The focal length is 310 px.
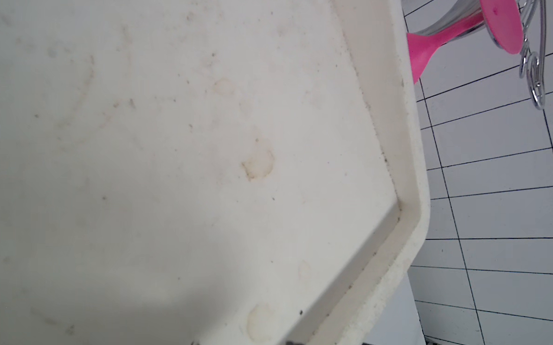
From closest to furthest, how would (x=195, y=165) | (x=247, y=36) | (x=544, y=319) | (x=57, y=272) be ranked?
(x=57, y=272), (x=195, y=165), (x=247, y=36), (x=544, y=319)

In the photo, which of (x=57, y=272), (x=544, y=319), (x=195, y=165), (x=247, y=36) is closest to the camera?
(x=57, y=272)

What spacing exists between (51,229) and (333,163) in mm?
122

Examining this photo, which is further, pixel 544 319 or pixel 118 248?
pixel 544 319

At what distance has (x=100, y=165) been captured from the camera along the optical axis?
8.1 centimetres

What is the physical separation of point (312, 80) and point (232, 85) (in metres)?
0.050

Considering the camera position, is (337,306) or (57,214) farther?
(337,306)

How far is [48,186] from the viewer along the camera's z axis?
2.84 inches

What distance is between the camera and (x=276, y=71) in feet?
0.441

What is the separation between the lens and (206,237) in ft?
0.338

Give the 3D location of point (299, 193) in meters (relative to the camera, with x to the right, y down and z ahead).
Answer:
(0.009, 0.009, 0.139)

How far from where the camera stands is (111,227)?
82 millimetres

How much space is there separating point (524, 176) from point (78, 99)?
0.690m

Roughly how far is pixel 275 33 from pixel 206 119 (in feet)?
0.177

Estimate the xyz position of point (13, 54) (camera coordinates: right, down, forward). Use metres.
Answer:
(-0.063, -0.026, 0.068)

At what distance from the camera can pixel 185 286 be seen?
0.312ft

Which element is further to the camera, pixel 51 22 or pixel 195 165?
pixel 195 165

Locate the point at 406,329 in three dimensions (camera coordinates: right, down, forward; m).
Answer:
(0.255, 0.295, 0.655)

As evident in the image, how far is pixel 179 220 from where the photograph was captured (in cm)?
9.7

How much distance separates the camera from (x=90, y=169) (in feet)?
0.259

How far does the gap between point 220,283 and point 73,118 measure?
0.214 feet

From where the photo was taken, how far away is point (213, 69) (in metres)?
0.111

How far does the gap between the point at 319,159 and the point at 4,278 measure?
0.123 metres
